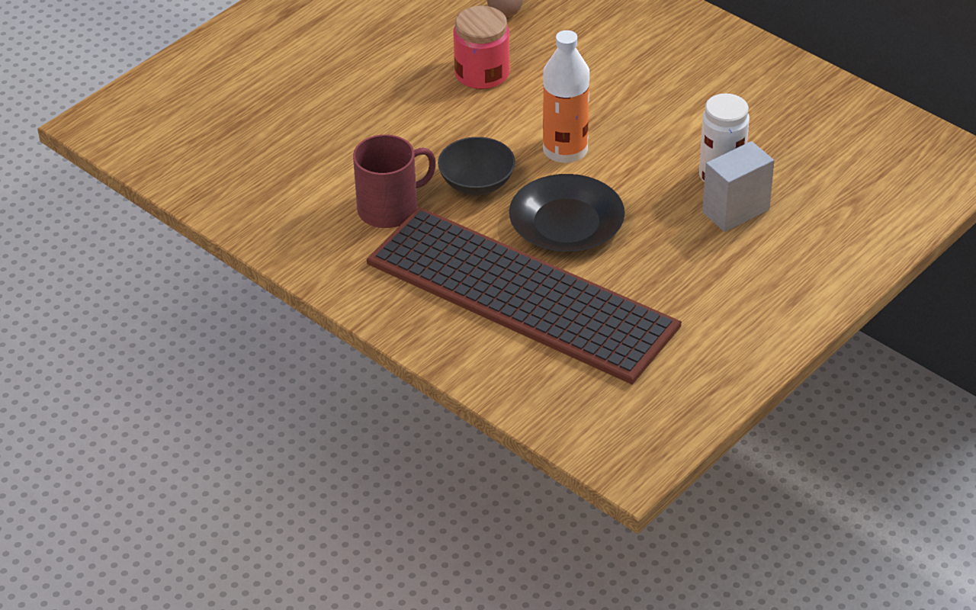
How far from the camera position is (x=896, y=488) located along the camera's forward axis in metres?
3.718

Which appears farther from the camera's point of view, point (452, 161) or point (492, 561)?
point (492, 561)

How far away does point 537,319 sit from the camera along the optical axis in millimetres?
3038

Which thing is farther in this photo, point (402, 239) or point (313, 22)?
point (313, 22)

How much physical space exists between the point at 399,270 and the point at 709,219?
45.4 cm

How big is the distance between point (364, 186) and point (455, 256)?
16.5 cm

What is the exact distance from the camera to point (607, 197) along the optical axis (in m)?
3.215

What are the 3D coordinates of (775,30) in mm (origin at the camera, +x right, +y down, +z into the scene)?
(477, -456, 3710)

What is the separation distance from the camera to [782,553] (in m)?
3.624

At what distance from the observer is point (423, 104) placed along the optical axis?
3.395m

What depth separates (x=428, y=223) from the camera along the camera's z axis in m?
3.182

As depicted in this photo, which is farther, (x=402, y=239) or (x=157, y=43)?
(x=157, y=43)

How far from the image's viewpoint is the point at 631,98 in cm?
339.7

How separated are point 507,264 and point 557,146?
24.9 cm

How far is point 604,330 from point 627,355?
0.054 meters

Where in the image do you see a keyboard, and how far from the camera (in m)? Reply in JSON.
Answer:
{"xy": [525, 294], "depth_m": 3.073}

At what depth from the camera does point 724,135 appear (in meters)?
3.170

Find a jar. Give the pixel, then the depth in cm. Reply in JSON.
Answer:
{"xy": [723, 127], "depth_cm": 316.6}

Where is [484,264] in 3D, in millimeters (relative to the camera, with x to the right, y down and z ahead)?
(-5, -57, 3117)
